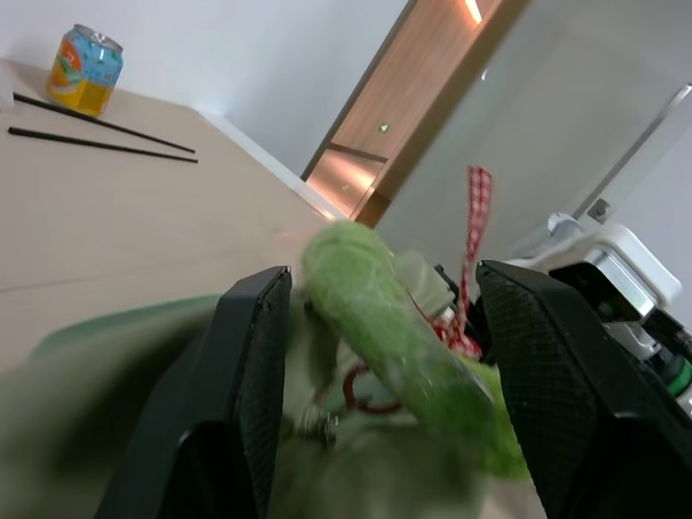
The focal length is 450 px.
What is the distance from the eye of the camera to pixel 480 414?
0.301 feet

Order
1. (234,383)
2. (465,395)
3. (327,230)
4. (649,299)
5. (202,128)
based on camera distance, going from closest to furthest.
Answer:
(234,383) → (465,395) → (327,230) → (649,299) → (202,128)

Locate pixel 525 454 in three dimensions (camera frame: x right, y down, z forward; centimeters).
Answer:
(3.1, 3.4, 7.8)

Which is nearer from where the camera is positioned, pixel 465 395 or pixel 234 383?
pixel 234 383

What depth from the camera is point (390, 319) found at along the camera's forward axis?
10.0cm

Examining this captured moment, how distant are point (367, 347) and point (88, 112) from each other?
1.791 feet

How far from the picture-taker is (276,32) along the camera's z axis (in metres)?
0.850

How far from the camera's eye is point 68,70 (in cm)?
48.4

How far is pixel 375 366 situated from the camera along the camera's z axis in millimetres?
96

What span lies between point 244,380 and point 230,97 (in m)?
0.902

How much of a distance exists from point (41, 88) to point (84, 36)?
82mm

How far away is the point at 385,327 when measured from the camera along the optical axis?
0.099 m

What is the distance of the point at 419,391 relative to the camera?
0.299 feet

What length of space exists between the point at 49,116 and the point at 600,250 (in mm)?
526

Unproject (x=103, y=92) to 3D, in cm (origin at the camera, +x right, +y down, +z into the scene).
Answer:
(-27.7, -19.2, 51.0)

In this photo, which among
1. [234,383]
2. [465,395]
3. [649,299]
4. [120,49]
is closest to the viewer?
[234,383]

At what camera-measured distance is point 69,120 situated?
0.487 meters

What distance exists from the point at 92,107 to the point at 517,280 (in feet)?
1.851

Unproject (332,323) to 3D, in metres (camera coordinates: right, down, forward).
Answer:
(-0.003, 0.015, 0.104)

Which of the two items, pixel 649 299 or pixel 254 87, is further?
pixel 254 87

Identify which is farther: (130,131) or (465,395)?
(130,131)

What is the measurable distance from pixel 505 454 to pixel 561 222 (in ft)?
0.842

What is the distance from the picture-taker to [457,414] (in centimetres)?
9.0
